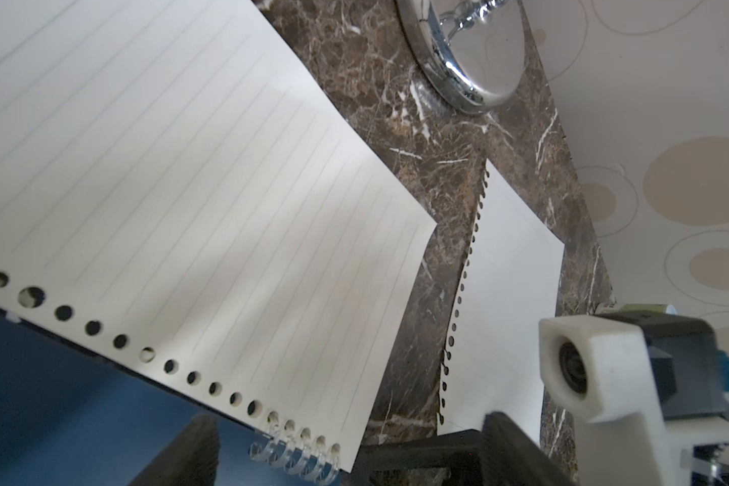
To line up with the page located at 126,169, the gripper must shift left.
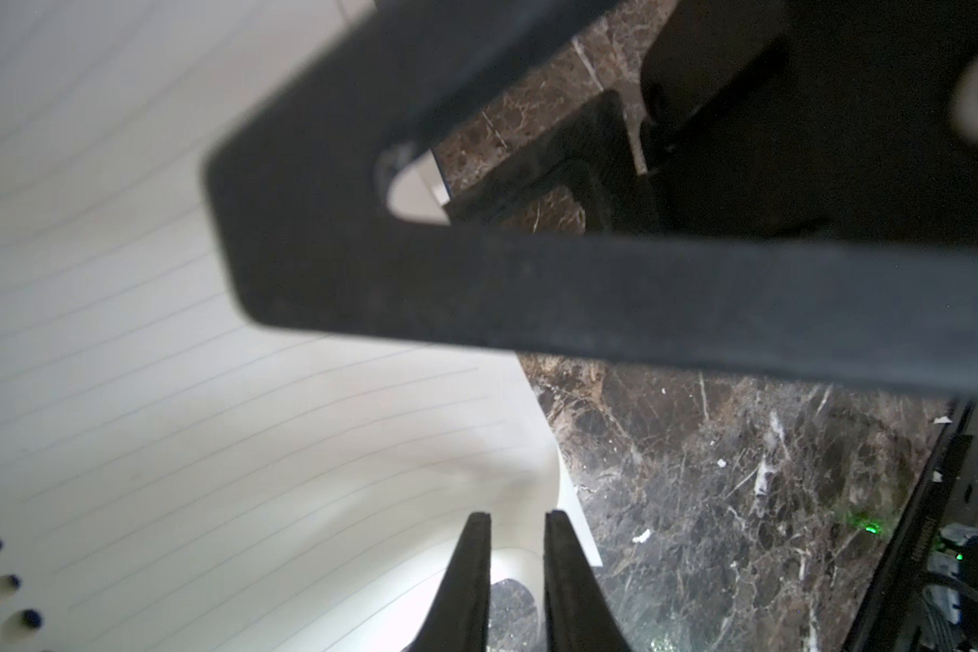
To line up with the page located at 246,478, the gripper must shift left.
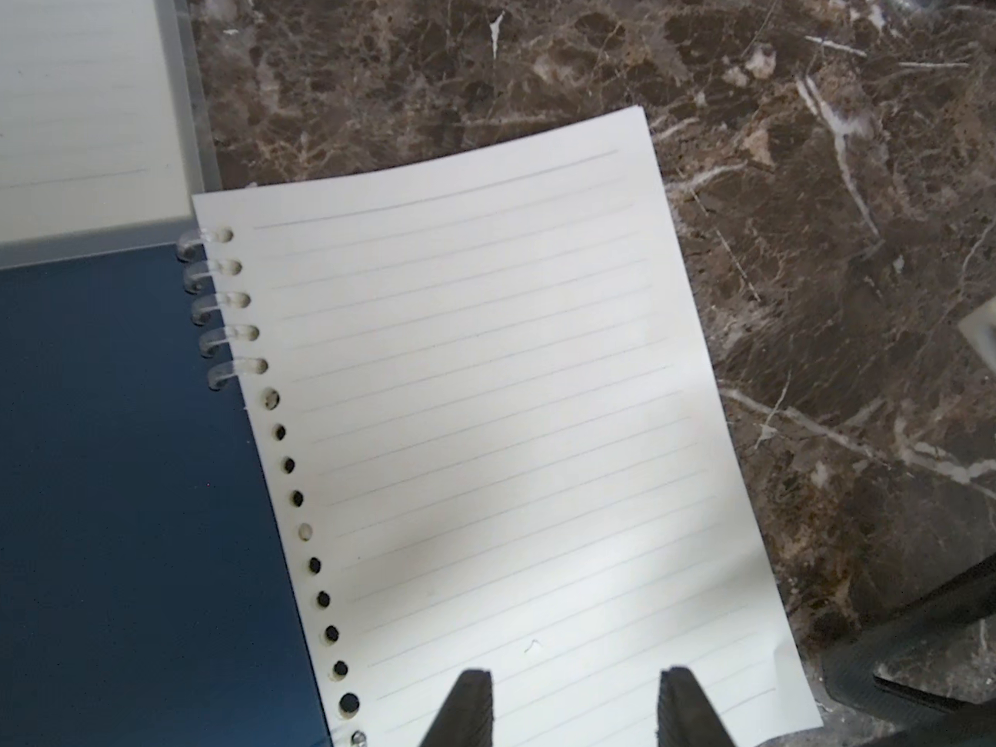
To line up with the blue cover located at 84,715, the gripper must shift left.
